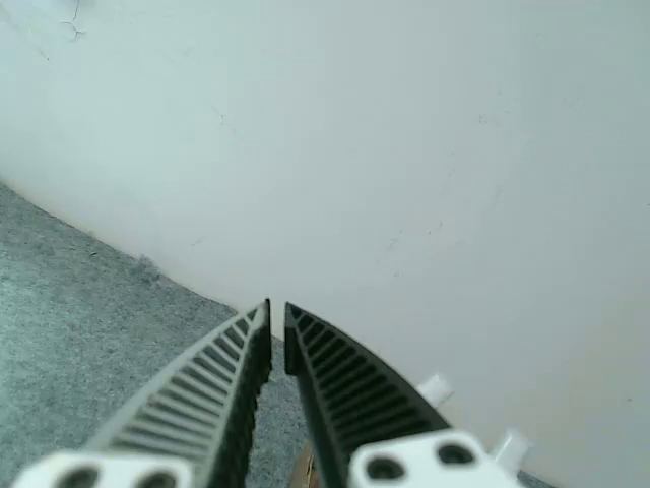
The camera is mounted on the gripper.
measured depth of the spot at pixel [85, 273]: 42.7 centimeters.
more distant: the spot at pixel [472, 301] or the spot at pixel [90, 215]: The spot at pixel [90, 215].
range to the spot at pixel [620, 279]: 40.6 centimeters.
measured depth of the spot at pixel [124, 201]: 51.6 centimeters.
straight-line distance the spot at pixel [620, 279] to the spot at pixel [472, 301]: 12.6 centimeters.
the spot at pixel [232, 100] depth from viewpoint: 44.5 centimeters.
